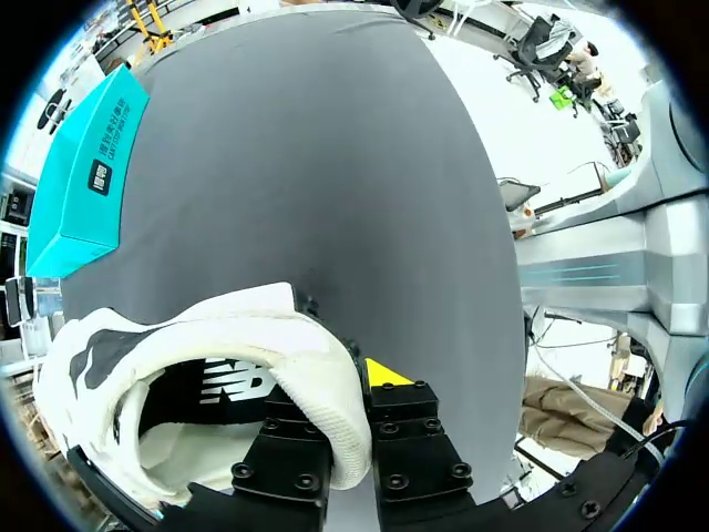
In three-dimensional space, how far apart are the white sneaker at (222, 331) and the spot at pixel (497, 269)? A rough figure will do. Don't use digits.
Thirty-seven centimetres.
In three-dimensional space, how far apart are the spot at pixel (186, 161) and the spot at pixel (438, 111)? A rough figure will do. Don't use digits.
Forty-three centimetres.
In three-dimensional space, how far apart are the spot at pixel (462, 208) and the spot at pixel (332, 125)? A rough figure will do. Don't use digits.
Twenty-three centimetres.
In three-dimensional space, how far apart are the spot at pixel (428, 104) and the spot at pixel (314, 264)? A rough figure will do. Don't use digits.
Thirty-four centimetres.
